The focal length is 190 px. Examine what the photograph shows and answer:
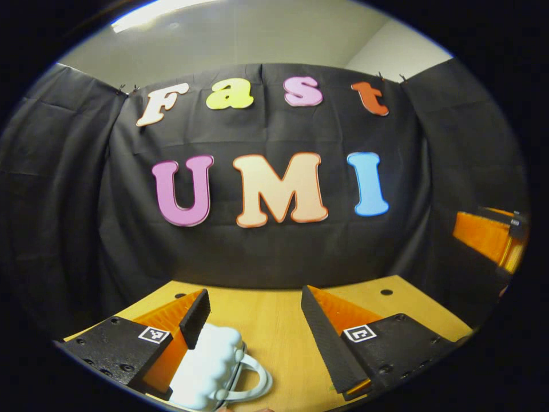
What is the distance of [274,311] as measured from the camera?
52.4cm

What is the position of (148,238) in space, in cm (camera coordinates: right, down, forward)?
(-56.6, 16.9, 67.3)

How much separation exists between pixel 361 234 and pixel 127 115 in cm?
135.4

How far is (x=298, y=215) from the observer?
0.69m

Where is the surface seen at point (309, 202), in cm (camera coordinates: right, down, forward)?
(13.1, -1.6, 68.2)

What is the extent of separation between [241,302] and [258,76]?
1.13 m

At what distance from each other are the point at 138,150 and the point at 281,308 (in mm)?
981

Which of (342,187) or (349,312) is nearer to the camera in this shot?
(349,312)

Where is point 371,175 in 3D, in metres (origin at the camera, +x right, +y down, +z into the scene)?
(0.403, -0.140, 0.673)

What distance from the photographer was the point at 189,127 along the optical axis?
0.66 meters

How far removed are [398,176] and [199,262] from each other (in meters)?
0.95

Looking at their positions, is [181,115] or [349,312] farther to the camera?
[181,115]

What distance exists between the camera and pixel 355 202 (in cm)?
68.1

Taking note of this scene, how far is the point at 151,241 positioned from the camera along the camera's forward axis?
67.5 centimetres

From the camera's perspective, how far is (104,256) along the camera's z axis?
2.061ft

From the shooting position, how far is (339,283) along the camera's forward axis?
0.69 meters

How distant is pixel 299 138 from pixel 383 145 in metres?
0.40

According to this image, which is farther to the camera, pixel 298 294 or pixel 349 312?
pixel 298 294

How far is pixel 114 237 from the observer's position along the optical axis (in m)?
0.67

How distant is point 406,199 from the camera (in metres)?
0.66

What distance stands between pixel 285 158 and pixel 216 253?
499 millimetres
